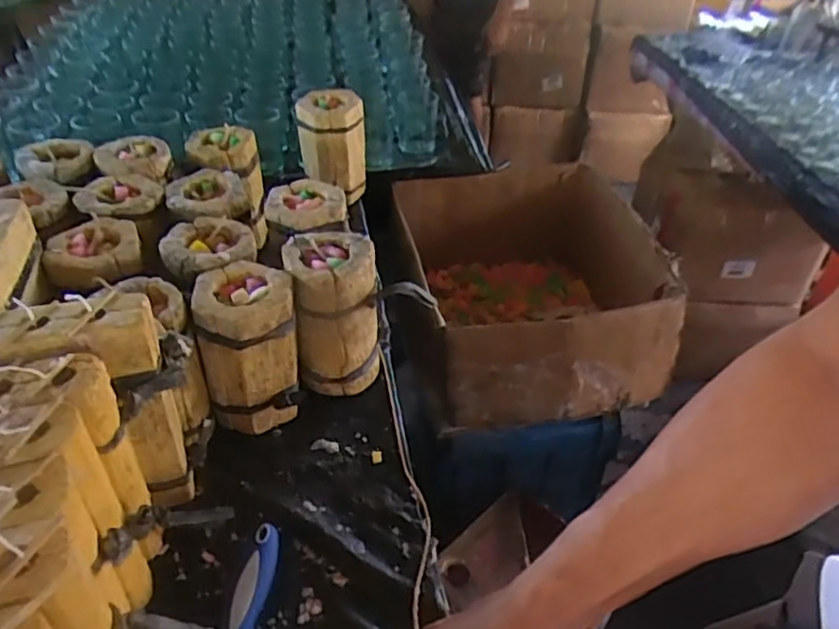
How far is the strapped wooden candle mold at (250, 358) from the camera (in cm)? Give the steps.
Edges: (239, 260), (258, 434)
Real span ≈ 17.6 cm
Apparent span = √((258 − 239)² + (434 − 260)²) = 175 px
Focal length ≈ 640 px
Distance from the camera = focal length × real span ÷ apparent span = 640 × 17.6 ÷ 175 = 64.4 cm
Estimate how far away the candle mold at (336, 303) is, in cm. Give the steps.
Edges: (326, 231), (343, 396)
Real span ≈ 17.9 cm
Apparent span = √((343 − 326)² + (396 − 231)²) = 166 px
Distance from the camera = focal length × real span ÷ apparent span = 640 × 17.9 ÷ 166 = 69.0 cm
